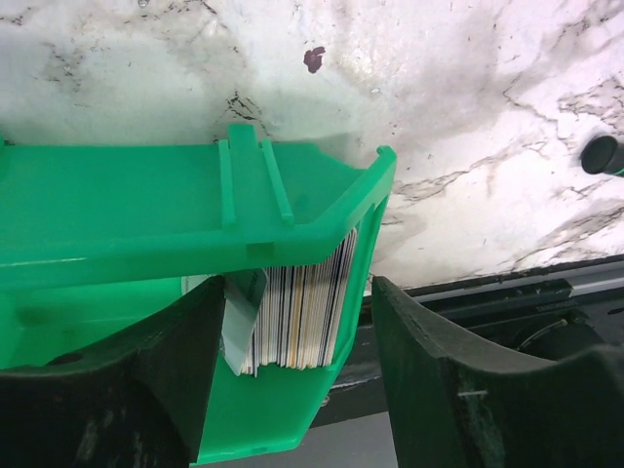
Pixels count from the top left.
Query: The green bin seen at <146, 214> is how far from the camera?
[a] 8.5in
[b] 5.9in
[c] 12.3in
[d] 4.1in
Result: d
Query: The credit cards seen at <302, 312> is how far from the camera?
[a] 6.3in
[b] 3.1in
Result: a
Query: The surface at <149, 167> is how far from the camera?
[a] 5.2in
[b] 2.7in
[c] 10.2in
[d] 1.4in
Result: a
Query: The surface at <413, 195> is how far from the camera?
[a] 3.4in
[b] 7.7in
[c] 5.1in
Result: b
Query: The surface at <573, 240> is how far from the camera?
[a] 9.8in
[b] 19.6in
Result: a
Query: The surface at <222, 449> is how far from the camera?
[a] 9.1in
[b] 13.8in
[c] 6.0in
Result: c
